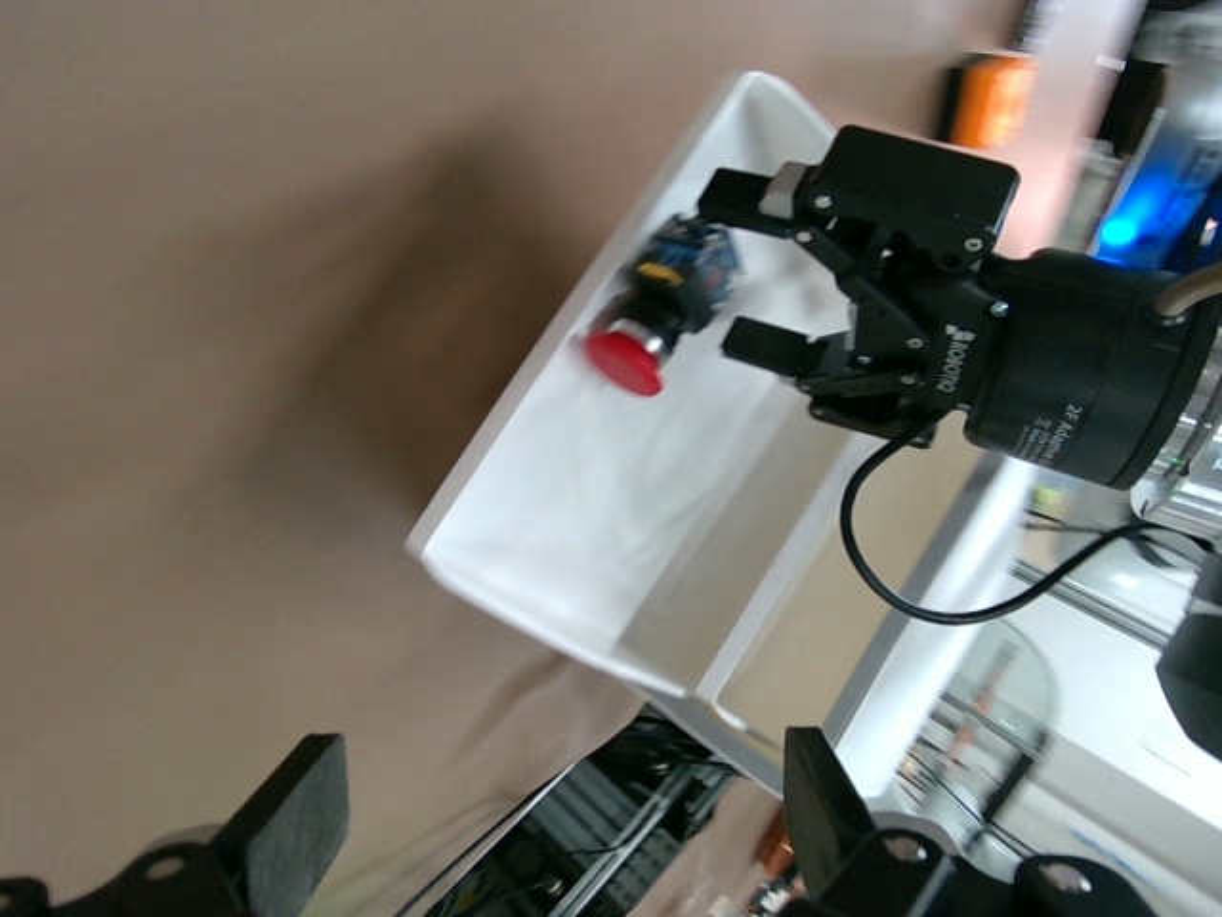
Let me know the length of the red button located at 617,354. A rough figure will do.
In real life, the red button located at 617,354 is about 36 mm long.

